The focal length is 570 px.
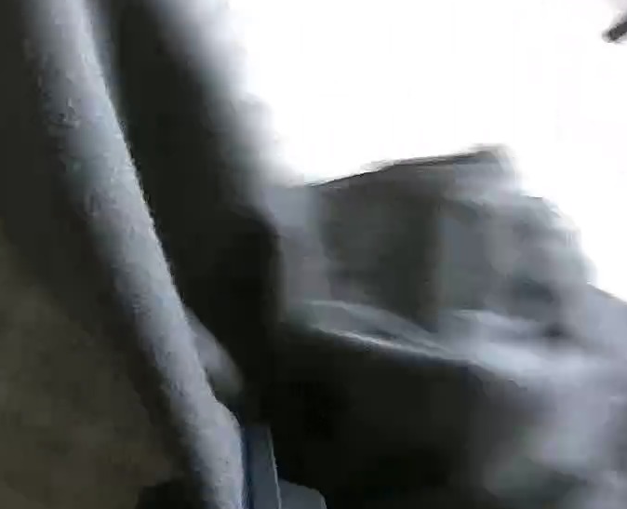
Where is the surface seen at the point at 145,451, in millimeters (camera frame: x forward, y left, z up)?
(220, 68, -82)

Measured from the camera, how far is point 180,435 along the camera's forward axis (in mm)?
82

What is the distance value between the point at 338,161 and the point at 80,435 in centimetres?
18.8

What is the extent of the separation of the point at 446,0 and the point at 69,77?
383 millimetres

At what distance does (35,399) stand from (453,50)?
33.0cm

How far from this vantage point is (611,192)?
0.34 m

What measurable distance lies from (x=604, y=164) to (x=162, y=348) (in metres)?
0.35

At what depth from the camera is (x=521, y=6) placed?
1.350ft

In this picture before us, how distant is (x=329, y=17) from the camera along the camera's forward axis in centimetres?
36.1

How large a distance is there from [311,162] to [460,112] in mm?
108

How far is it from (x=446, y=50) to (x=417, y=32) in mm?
24

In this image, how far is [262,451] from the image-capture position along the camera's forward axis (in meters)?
0.10

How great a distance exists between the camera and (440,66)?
35.6 cm

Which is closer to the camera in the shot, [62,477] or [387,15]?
[62,477]

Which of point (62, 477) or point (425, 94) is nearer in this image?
point (62, 477)

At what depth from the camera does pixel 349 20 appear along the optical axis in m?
0.36

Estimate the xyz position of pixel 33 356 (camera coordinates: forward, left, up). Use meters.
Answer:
(0.228, 0.123, -0.045)

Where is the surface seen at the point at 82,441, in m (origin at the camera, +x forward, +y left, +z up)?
(0.216, 0.095, -0.078)

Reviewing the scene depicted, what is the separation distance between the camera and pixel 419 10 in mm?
381

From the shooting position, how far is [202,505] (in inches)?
3.19
